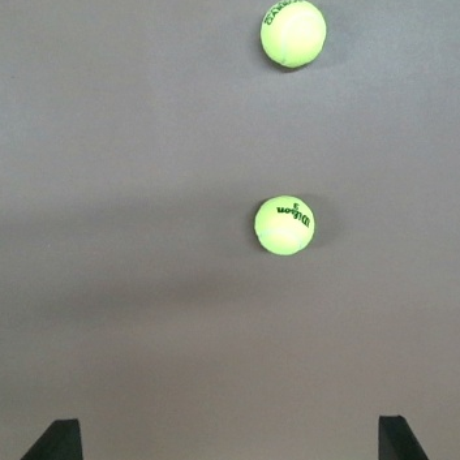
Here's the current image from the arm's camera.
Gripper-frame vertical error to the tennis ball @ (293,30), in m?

0.23m up.

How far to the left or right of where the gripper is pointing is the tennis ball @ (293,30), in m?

0.04m right.

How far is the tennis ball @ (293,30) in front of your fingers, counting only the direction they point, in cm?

37cm.

